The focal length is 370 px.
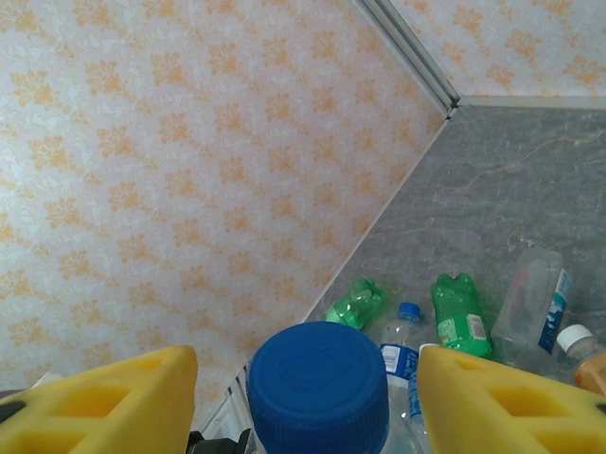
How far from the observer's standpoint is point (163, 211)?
65.1cm

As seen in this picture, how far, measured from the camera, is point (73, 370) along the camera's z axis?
0.670m

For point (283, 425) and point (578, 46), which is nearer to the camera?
point (283, 425)

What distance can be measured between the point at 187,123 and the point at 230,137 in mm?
77

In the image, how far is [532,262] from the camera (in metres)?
0.423

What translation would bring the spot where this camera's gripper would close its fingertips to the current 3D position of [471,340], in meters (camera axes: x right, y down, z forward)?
(0.191, 0.100, 0.335)

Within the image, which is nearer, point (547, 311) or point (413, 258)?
point (547, 311)

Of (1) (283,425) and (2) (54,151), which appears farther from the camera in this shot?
(2) (54,151)

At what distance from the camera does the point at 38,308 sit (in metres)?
0.616

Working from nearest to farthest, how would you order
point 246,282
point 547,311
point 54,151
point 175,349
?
point 175,349
point 547,311
point 54,151
point 246,282

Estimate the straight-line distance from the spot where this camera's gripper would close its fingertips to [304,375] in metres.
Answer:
0.012

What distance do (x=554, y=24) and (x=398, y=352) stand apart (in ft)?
1.623

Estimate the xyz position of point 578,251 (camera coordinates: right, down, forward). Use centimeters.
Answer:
(33.0, 3.3, 44.6)

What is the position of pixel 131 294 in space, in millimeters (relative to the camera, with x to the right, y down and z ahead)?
(-321, 129, 672)

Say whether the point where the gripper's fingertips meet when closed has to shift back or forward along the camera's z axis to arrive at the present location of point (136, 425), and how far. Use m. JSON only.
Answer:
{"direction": "back", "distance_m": 0.031}

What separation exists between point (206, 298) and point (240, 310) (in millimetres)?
78

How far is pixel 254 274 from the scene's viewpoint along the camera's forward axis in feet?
2.495

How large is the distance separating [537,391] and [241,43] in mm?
662

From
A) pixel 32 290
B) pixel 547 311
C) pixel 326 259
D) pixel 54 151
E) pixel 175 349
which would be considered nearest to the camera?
pixel 175 349

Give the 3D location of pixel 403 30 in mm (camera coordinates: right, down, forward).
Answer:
(186, -370, 703)

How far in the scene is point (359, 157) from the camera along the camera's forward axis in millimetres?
777

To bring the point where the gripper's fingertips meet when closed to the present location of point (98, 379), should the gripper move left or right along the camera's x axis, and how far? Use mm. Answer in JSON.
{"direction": "left", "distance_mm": 41}

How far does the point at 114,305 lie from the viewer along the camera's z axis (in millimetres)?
665

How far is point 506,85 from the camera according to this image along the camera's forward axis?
667 millimetres

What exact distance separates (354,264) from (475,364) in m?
0.656

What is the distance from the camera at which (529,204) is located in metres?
0.523

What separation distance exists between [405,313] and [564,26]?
0.448 metres
